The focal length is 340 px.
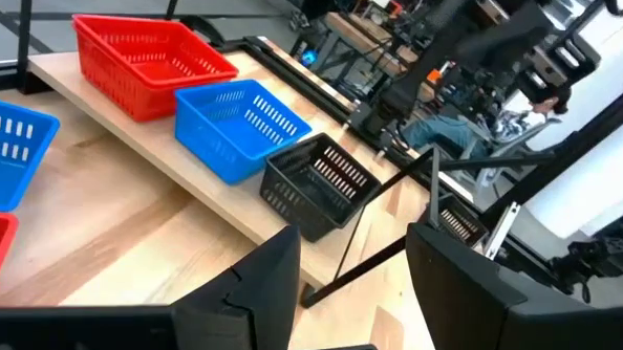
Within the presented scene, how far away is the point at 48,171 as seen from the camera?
1.094 ft

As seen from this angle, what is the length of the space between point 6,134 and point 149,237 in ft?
0.49

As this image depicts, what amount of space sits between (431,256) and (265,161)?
0.974 feet

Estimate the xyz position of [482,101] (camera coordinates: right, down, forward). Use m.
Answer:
(1.037, -0.447, 2.021)

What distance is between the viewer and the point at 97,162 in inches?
14.54

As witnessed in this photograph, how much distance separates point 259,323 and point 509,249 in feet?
3.03

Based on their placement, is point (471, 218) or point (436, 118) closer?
point (471, 218)

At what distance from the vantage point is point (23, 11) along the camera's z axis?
333 mm

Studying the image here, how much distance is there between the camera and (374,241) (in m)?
0.54

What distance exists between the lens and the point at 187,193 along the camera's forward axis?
40.6 centimetres

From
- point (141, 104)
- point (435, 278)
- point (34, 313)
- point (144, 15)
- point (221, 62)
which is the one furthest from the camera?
point (144, 15)

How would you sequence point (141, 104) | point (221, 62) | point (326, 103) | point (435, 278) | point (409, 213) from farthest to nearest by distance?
point (326, 103) → point (409, 213) → point (221, 62) → point (141, 104) → point (435, 278)

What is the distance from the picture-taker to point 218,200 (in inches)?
14.27

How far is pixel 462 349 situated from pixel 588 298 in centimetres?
103.5

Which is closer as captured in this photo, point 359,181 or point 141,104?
point 141,104

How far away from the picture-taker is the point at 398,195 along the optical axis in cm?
71.0

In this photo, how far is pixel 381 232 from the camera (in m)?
0.57

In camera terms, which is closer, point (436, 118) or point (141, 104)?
point (141, 104)

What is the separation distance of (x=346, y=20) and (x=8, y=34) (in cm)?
171.4

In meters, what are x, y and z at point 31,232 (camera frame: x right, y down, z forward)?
(-0.233, 0.048, 0.286)

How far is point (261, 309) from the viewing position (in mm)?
63

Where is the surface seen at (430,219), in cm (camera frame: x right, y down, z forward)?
(10.4, 3.9, 29.2)

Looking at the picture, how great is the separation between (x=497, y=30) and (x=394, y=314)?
35.3 centimetres
